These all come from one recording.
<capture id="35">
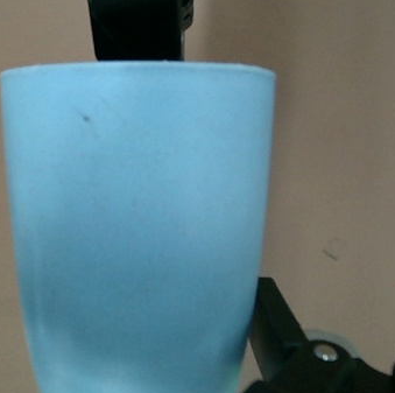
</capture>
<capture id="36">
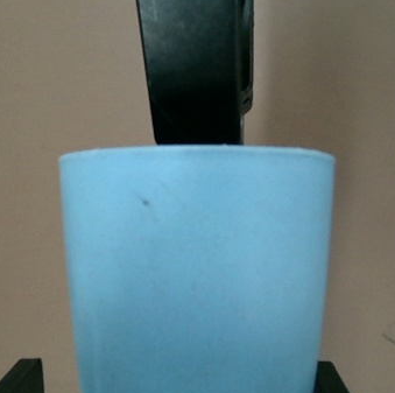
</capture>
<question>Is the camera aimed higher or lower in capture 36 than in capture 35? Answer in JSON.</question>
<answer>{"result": "higher"}</answer>
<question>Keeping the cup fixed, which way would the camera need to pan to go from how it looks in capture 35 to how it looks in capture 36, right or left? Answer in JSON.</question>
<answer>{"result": "left"}</answer>
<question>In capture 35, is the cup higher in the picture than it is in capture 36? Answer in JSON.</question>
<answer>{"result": "yes"}</answer>
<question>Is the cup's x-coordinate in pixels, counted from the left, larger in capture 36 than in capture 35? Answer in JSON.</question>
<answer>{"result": "yes"}</answer>
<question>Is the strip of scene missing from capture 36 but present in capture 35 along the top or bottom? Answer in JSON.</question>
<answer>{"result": "bottom"}</answer>
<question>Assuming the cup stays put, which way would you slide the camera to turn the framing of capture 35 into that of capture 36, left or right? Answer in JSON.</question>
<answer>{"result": "left"}</answer>
